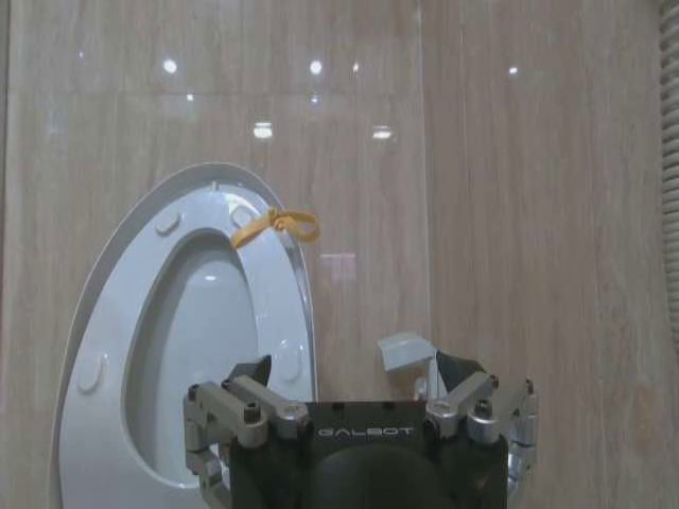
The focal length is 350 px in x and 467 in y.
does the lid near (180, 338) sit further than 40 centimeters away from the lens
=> yes
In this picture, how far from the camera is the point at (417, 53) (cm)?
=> The z-distance from the camera to the point at (417, 53) is 97.3 centimeters.
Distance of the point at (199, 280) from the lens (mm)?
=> The estimated depth of the point at (199, 280) from the camera is 617 millimeters.
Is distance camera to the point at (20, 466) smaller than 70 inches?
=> yes
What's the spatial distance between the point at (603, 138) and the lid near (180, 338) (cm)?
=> The lid near (180, 338) lies at a distance from the point at (603, 138) of about 63.6 centimeters.
